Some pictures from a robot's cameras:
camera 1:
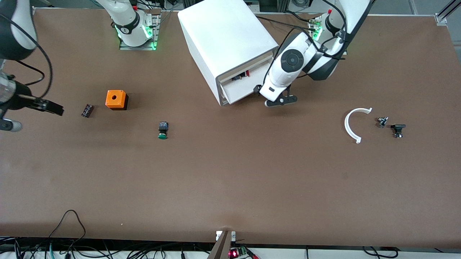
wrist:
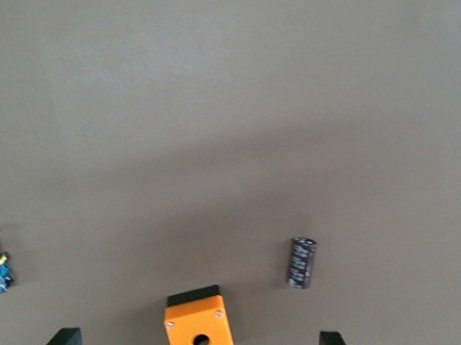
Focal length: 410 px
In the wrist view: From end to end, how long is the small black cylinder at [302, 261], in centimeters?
I make the small black cylinder at [302, 261] about 6.9cm.
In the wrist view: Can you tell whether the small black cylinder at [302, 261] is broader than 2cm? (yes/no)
yes
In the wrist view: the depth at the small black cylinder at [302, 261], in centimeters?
That's 52.3cm.
